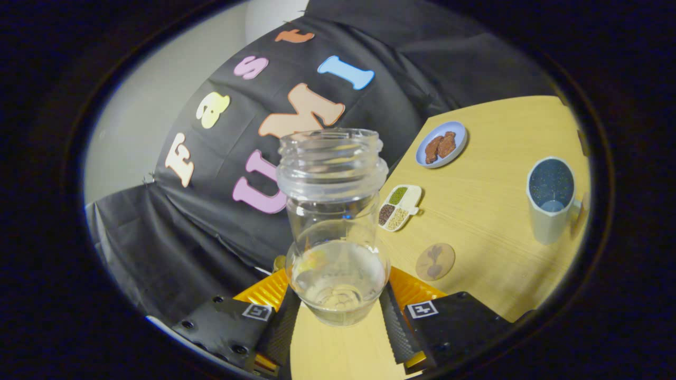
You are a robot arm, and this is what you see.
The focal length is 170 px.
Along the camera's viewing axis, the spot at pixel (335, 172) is 6.6 cm out.
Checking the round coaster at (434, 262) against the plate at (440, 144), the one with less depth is the round coaster.
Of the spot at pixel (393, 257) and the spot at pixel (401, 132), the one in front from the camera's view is the spot at pixel (393, 257).
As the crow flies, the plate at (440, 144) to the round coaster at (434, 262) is 39.0 cm.
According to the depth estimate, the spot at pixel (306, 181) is 6.8 cm from the camera.
